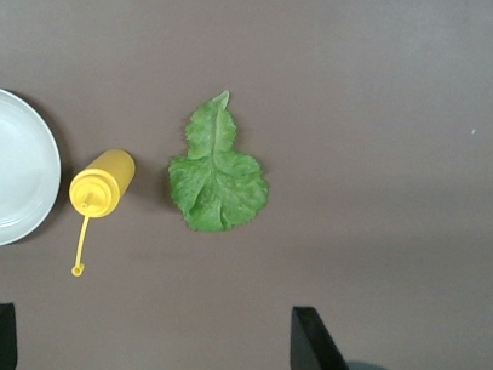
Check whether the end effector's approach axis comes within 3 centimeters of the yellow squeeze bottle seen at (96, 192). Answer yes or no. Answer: no
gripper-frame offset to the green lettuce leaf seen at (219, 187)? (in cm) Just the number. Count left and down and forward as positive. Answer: -5.1, 3.6, 40.1
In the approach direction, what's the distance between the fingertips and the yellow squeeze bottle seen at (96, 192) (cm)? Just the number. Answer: 26.7
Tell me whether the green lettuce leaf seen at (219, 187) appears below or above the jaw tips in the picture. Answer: above
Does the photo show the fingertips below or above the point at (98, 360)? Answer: above
